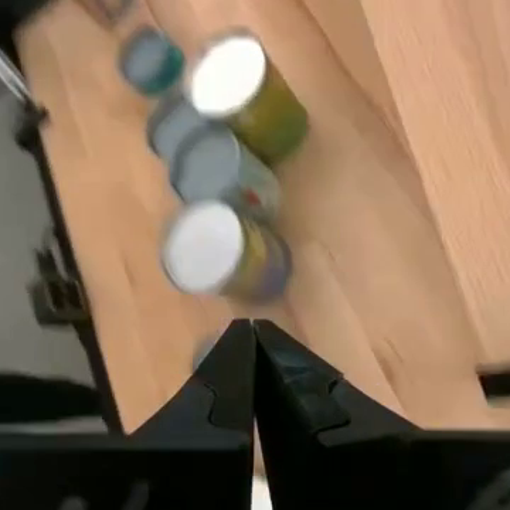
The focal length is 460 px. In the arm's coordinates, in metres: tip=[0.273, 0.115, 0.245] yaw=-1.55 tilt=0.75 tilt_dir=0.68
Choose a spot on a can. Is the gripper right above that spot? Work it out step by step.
Can: at (238, 91)
Spot straight below the gripper: (405, 351)
Error right in the image ≈ -0.084 m
Error up in the image ≈ 0.180 m
Image right, in the arm's axes = (cos(yaw), sin(yaw)) = (cos(-1.55), sin(-1.55)) = (0.021, -1.000)
Image up, in the arm's axes = (-sin(yaw), cos(yaw)) = (1.000, 0.021)
Move = error right · image right + error up · image up = -0.084 · (0.021, -1.000) + 0.180 · (1.000, 0.021) = (0.178, 0.088) m
Goal = tip + move = (0.273, 0.115) + (0.178, 0.088) = (0.451, 0.203) m
Length of the move = √(0.178² + 0.088²) = 0.199 m
Lined up (within 0.02 m)? 0.199 ≥ 0.02, so no
